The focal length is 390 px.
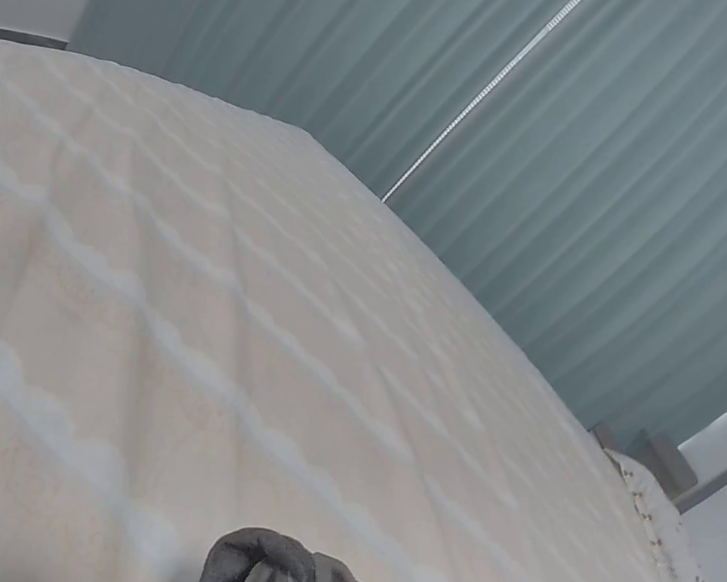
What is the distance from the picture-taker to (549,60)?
1243mm

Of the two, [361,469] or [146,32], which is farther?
[146,32]

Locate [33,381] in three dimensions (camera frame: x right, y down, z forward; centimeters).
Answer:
(-11.7, 2.8, 10.6)

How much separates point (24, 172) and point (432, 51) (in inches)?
57.02

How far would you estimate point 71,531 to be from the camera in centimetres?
8.2

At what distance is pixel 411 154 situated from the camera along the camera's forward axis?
4.667ft

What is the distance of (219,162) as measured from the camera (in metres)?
0.410

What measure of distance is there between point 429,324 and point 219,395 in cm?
39.1

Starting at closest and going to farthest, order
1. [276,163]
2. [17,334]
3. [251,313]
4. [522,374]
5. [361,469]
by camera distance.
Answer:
[17,334], [361,469], [251,313], [276,163], [522,374]

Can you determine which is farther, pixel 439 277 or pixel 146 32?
pixel 146 32

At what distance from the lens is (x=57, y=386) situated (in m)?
0.112

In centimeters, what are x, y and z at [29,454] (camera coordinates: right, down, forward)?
(-10.5, 4.8, 8.8)

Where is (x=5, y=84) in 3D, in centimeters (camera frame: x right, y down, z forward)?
(-27.7, -18.5, 22.5)

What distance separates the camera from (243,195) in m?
0.383

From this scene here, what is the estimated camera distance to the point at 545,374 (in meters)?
1.543

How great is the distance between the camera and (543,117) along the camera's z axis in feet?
4.278

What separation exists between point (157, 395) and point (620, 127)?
1.616 m

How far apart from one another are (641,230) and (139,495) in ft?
5.508

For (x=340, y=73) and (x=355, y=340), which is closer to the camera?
(x=355, y=340)

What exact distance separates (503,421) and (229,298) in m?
0.400

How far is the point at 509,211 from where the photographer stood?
1.411 meters

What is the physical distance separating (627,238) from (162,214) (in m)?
1.575

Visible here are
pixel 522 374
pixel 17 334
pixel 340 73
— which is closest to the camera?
pixel 17 334
